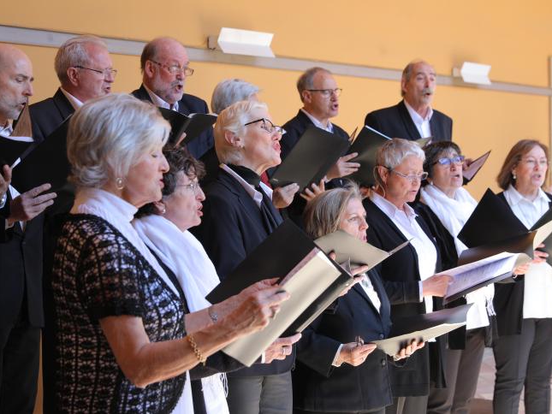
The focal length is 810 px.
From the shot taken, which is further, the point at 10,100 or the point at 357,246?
the point at 10,100

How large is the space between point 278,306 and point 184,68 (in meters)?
2.65

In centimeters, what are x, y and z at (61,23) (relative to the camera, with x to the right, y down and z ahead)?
(-136, -117, 517)

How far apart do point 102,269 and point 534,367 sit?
10.9 feet

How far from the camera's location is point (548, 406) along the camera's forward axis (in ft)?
14.6

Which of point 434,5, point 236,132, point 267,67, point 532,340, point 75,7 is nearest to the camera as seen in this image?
point 236,132

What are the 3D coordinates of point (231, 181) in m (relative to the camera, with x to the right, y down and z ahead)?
(-0.16, -0.09, 2.95)

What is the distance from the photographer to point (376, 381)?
3.04 meters

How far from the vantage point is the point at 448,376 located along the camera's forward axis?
3.98 m

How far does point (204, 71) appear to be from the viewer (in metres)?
6.11

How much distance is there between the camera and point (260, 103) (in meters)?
3.16

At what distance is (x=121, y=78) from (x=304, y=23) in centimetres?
197

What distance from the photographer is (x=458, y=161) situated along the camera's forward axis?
4.33 m

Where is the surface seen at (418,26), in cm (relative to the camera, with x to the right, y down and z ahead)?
(139, -175, 791)

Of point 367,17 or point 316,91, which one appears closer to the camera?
point 316,91

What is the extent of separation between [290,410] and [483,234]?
4.82ft

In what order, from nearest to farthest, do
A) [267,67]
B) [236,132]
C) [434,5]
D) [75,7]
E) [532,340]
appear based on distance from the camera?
[236,132], [532,340], [75,7], [267,67], [434,5]

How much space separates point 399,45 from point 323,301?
19.5 ft

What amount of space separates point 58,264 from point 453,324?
5.33 feet

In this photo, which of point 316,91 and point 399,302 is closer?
point 399,302

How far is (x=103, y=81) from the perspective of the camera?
11.8 ft

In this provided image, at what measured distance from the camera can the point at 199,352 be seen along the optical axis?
1667mm

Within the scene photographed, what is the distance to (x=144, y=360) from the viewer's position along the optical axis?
5.38ft
